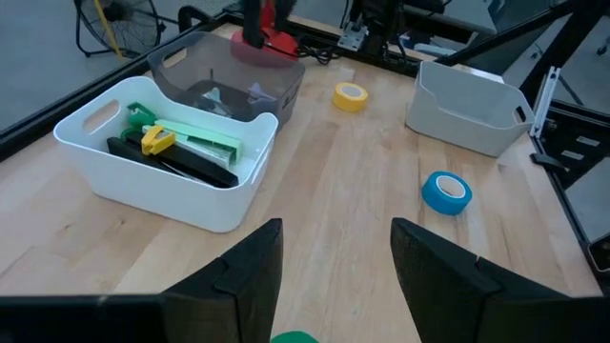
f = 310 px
Query: By how much should the gripper move forward to bring its tips level with the white bin located at <197, 204>? Give it in inches.
Result: 6.9 inches
Query: Is the tool tip left of the white bin located at <197, 204>? (yes/no)
Result: no
